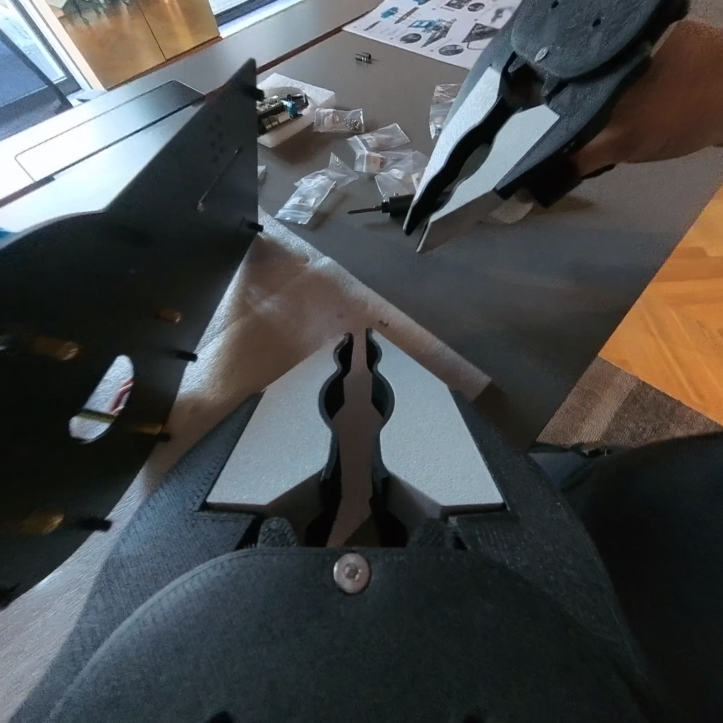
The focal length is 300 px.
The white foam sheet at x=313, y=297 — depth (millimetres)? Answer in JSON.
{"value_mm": 249}

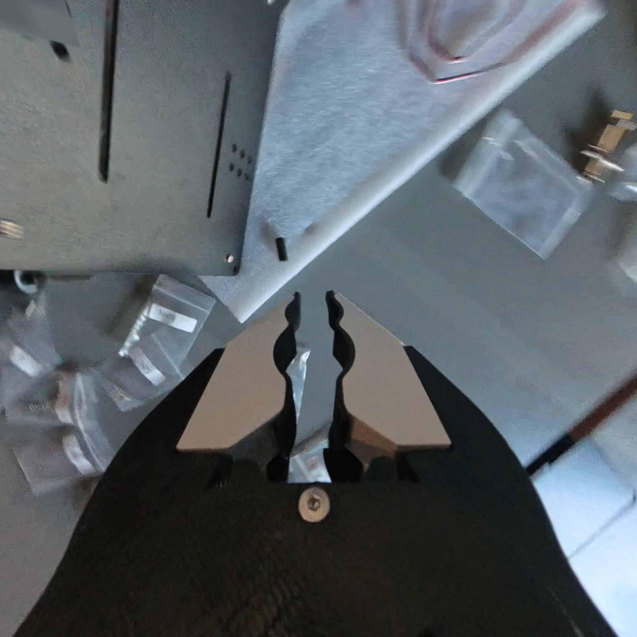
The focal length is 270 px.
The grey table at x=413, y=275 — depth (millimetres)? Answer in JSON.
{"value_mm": 201}

